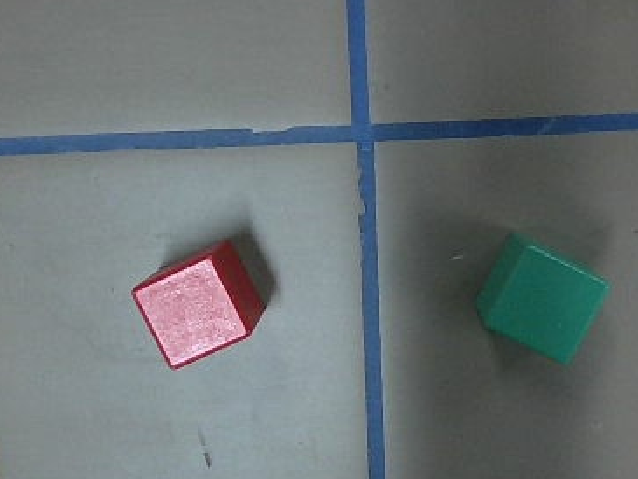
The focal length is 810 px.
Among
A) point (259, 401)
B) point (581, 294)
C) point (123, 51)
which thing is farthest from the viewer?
point (259, 401)

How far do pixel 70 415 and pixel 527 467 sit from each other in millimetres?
277

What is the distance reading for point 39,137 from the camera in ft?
1.542

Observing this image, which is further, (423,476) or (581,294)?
(423,476)

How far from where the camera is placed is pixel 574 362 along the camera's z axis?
0.470m

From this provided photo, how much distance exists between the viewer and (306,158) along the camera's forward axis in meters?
0.462

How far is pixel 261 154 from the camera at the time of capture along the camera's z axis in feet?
1.519

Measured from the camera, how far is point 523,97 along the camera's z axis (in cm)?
44.7

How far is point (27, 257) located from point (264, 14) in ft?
0.648

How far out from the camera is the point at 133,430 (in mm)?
497

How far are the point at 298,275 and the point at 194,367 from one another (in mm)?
84

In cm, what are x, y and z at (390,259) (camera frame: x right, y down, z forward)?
(4.2, 1.2, 46.8)

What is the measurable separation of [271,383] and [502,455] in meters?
0.145

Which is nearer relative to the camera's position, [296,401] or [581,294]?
[581,294]

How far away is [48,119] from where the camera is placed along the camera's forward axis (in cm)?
46.8

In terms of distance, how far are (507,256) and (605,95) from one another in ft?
0.347

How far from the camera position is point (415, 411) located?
0.482 meters

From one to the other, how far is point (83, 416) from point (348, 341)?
167 mm

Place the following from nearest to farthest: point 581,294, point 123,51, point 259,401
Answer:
1. point 581,294
2. point 123,51
3. point 259,401

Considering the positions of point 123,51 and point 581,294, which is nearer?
point 581,294

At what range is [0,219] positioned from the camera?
48.0 centimetres

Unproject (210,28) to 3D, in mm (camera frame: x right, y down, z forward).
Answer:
(-60, -117, 453)

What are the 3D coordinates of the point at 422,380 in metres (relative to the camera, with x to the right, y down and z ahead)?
(0.061, 0.083, 0.479)
